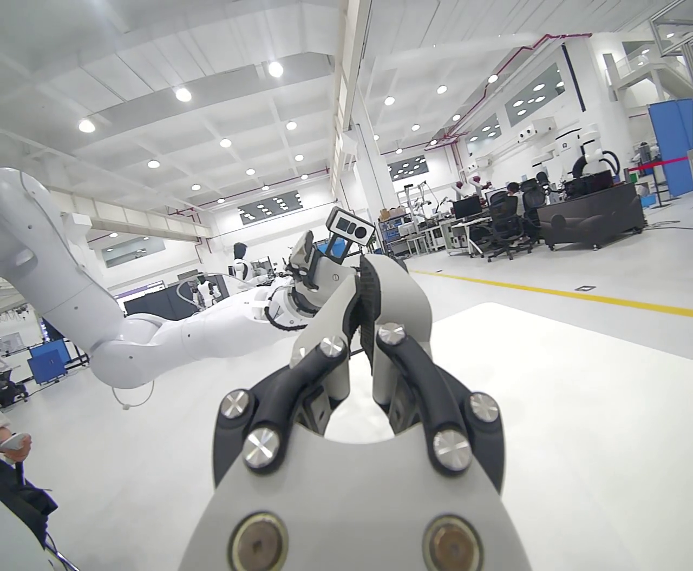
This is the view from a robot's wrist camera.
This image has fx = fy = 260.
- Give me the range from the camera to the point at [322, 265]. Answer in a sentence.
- It's about 0.31 m away.
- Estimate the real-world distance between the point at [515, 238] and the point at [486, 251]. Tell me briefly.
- Straight line: 0.61 m.
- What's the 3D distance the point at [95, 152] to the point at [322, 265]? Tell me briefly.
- Somewhere around 5.76 m.
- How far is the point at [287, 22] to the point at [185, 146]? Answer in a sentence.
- The distance is about 2.90 m.
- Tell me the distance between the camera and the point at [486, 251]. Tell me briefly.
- 5.01 m, roughly.
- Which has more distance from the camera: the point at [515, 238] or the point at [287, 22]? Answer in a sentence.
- I think the point at [515, 238].
